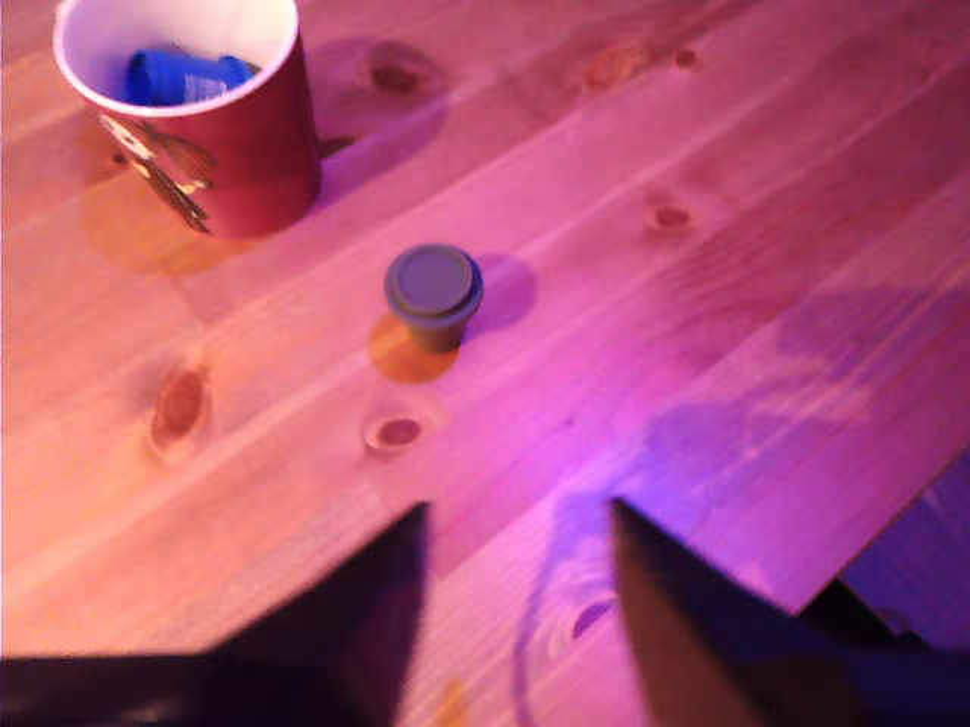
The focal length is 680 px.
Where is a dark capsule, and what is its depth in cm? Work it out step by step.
Position in the image: (435, 296)
Endpoints: (410, 332), (456, 246)
Apparent size = √((456 − 410)² + (332 − 246)²) = 98 px
True size ≈ 3.5 cm
Depth = focal length × true size ÷ apparent size = 680 × 3.5 ÷ 98 = 24.3 cm
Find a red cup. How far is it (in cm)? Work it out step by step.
Position in the image: (244, 152)
Endpoints: (99, 118), (314, 118)
Apparent size = 314 − 99 = 215 px
True size ≈ 7.6 cm
Depth = focal length × true size ÷ apparent size = 680 × 7.6 ÷ 215 = 24.0 cm
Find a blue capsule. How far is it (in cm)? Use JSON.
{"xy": [187, 73], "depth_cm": 26.4}
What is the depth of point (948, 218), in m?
0.318
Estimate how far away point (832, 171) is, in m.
0.327
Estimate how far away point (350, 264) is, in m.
0.295
